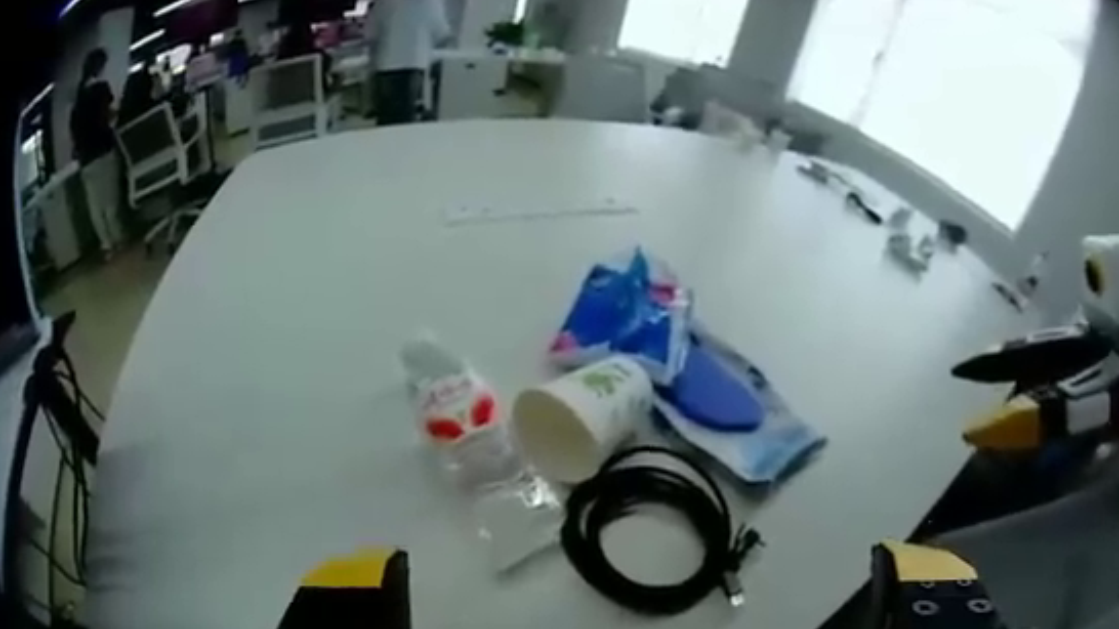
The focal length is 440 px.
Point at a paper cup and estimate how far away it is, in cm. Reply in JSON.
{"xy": [572, 418], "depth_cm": 25.5}
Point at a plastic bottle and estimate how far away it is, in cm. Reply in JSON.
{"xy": [458, 412], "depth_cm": 24.7}
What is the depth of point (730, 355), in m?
0.420
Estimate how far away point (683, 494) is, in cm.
29.2
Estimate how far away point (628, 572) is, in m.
0.254
